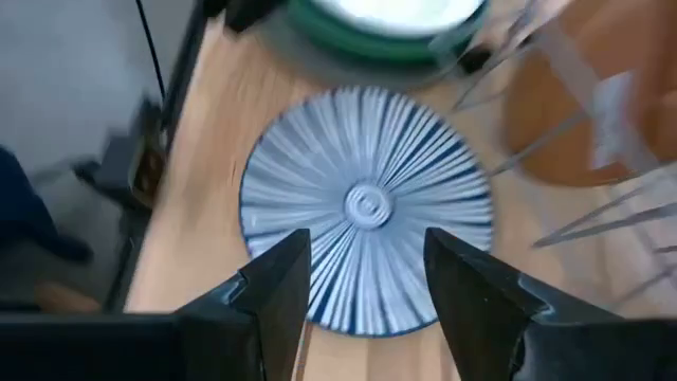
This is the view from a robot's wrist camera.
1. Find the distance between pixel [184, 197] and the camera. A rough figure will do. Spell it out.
Eleven inches
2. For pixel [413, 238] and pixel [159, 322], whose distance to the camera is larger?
Pixel [413, 238]
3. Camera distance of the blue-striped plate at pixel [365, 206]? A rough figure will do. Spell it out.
Twelve inches
